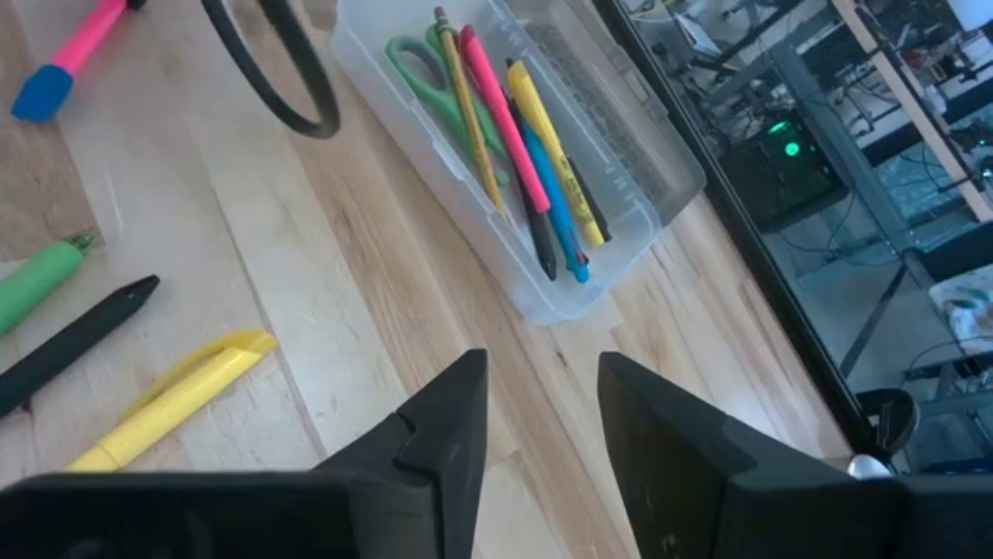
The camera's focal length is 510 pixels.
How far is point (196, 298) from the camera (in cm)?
19.4
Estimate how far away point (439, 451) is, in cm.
6.4
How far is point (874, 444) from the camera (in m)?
0.470
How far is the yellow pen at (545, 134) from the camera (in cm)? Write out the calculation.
Real size: about 13.9 cm
Edges: (508, 61), (600, 244)
Size in the image = sqrt((600 - 508)^2 + (244 - 61)^2) = 205 px
Distance = focal length * real size / size in the image = 510 * 13.9 / 205 = 34.6 cm
